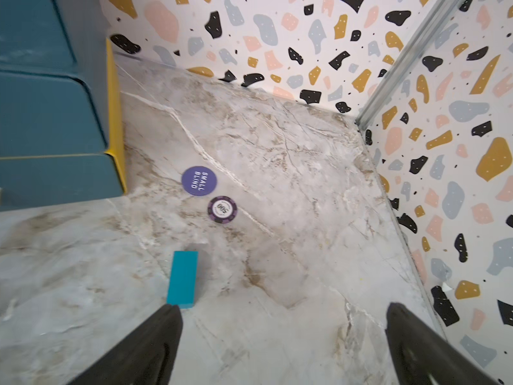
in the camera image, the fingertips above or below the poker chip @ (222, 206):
below
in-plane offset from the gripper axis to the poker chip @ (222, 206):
left: 8.8 cm and down: 6.6 cm
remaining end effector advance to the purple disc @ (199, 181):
22.2 cm
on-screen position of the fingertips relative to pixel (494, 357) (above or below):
above
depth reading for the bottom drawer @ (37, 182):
20.1 cm
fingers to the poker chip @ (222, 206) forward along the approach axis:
20.0 cm
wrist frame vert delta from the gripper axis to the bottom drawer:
up: 0.5 cm
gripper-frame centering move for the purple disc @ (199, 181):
left: 12.5 cm and down: 3.9 cm
